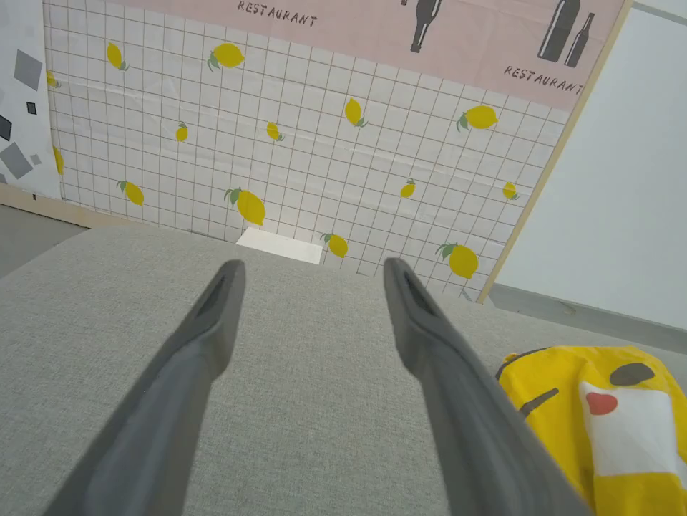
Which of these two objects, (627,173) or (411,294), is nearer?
(411,294)

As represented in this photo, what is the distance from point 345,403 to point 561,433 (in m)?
0.154

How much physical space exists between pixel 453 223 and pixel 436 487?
2.528 feet

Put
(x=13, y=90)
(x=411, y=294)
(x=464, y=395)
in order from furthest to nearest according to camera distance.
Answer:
(x=13, y=90), (x=411, y=294), (x=464, y=395)

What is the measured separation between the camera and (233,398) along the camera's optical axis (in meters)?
0.240

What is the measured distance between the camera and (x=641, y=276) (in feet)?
3.906

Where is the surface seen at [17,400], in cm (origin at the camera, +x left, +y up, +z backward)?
(20.8, -9.3, -19.6)

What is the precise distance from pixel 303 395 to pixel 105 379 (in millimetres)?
141

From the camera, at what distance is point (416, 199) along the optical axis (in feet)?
2.957

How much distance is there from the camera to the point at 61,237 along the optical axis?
912 mm

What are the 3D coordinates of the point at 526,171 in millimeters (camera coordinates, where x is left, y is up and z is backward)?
(-428, 205, -864)

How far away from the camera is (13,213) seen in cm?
95.0

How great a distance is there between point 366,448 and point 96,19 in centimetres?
100.8

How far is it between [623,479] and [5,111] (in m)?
1.340

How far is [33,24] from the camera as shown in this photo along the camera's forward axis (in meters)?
0.703

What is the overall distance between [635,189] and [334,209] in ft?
2.838

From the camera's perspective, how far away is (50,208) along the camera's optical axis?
0.946 meters

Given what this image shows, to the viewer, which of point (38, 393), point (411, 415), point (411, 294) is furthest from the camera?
point (411, 415)

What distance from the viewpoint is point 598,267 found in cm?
118.1

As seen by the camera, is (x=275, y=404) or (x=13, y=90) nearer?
(x=275, y=404)

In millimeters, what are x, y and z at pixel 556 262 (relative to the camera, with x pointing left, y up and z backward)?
(-668, -12, -1176)

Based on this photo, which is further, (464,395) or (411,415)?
(411,415)

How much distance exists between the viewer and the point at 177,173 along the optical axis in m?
0.880
